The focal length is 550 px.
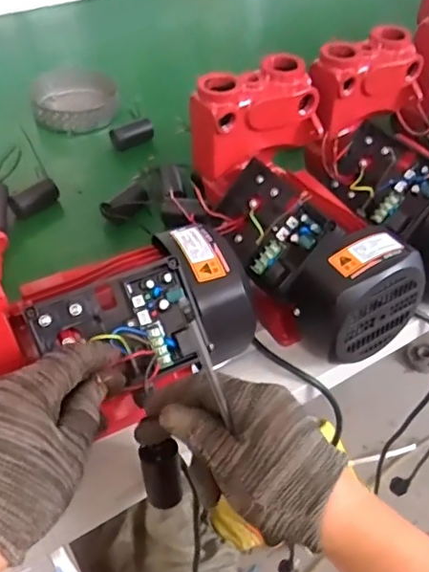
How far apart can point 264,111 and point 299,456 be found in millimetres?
329

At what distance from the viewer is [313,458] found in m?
0.327

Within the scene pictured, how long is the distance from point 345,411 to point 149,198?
860 mm

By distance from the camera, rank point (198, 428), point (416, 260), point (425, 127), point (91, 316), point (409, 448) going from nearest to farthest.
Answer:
point (198, 428) < point (91, 316) < point (416, 260) < point (425, 127) < point (409, 448)

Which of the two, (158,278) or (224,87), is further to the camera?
(224,87)

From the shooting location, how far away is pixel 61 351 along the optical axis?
1.133ft

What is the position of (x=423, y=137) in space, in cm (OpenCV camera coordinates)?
(25.2, -17.8, 66.6)

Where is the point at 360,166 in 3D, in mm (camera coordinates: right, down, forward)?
(158, -128, 599)

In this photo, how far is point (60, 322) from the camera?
42.3 cm

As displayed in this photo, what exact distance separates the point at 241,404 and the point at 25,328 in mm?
173

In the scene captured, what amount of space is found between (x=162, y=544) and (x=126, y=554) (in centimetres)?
7.1

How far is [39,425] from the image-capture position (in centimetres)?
30.9

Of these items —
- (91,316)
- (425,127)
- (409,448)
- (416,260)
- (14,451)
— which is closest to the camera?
(14,451)

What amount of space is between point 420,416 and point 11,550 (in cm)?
118.9

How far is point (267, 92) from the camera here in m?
0.523

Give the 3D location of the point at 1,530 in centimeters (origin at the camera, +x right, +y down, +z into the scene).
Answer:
(-11.0, 12.6, 28.1)

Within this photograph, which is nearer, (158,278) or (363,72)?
(158,278)

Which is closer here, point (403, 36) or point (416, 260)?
point (416, 260)

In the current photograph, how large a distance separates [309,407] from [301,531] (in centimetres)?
104.3

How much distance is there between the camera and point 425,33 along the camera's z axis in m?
0.649

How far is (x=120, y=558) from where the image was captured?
1029 millimetres

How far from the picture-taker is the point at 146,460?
42.6 cm

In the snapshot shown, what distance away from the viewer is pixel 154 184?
71.3 centimetres
